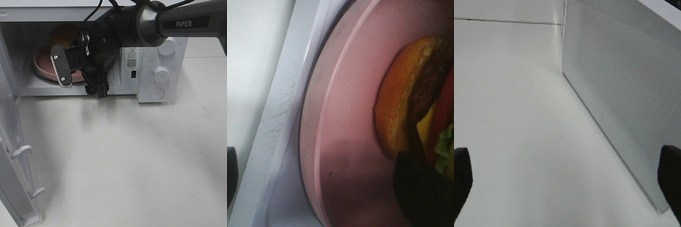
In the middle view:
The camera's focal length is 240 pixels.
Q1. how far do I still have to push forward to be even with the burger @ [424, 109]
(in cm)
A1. 5.9 centimetres

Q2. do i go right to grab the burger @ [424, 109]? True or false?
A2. True

